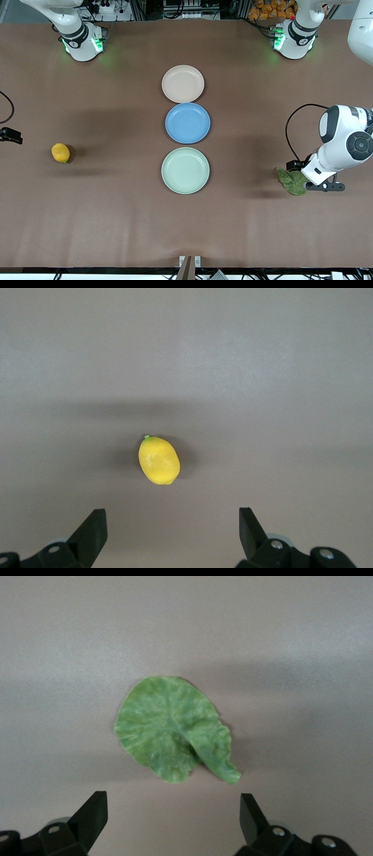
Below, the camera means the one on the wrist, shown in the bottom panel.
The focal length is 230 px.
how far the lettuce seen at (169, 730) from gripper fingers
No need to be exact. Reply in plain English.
The lettuce seen at (169, 730) sits 95 millimeters from the gripper's fingertips.
